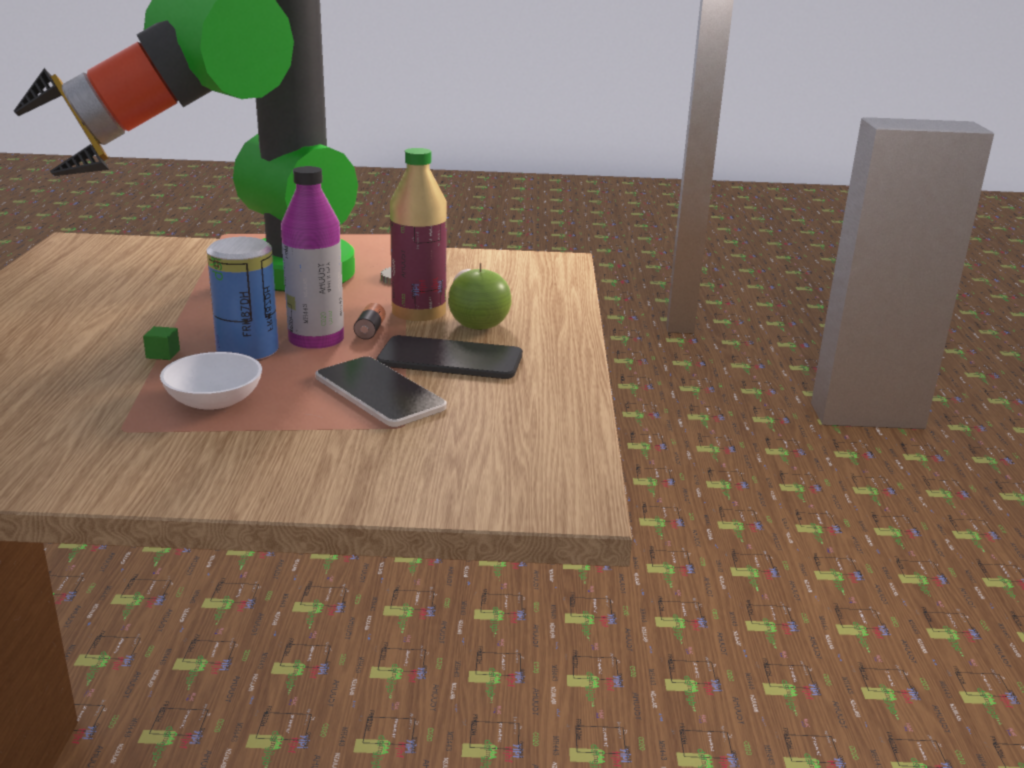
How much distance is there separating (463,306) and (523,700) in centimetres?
107.8

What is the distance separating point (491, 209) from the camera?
5020 mm

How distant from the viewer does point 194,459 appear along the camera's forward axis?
924 millimetres

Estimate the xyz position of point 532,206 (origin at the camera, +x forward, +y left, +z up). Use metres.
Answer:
(5.091, -0.101, 0.871)

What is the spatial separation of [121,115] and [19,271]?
39.0 centimetres

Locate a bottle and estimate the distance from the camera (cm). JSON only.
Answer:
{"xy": [312, 265], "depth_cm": 110.8}

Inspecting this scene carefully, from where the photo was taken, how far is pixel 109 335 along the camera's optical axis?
1164 mm

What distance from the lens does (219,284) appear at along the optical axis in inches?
42.16

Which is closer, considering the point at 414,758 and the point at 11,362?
the point at 11,362

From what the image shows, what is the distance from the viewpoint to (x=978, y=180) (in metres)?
2.75

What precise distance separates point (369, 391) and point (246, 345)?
0.16 m

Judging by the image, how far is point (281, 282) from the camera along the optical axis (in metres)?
1.29

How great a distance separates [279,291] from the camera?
1.30 meters

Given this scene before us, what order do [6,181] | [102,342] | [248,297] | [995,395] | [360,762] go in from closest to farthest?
[248,297] → [102,342] → [360,762] → [995,395] → [6,181]

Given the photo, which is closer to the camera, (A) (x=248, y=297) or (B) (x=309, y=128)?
(A) (x=248, y=297)

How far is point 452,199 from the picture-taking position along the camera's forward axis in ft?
16.92

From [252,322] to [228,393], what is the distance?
0.13 meters

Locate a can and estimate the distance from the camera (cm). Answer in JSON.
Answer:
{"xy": [243, 296], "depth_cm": 107.3}

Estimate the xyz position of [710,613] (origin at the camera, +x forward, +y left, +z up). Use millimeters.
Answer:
(2258, -432, -499)
